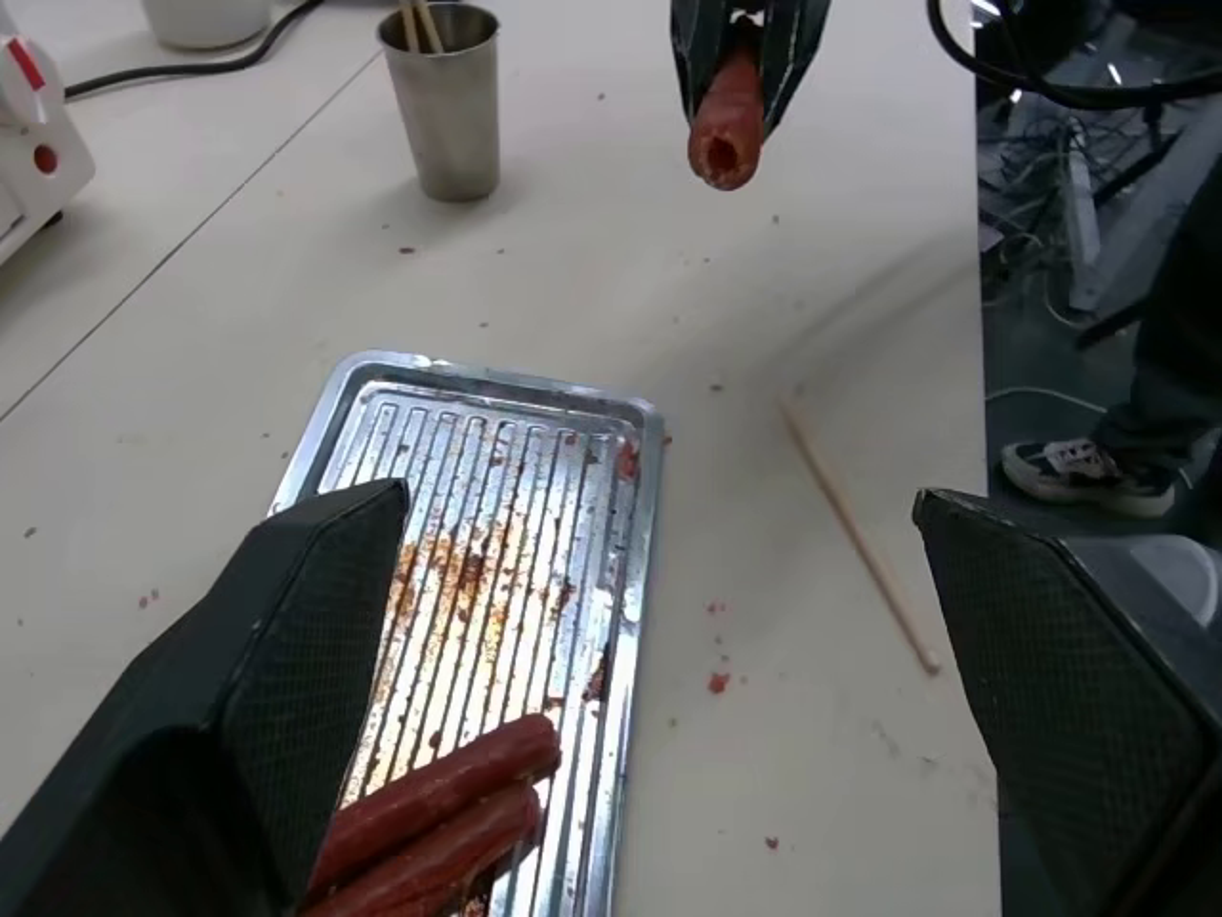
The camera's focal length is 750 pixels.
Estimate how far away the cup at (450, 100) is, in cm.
37.9
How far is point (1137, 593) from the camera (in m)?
0.07
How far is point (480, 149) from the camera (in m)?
0.40
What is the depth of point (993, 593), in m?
0.08
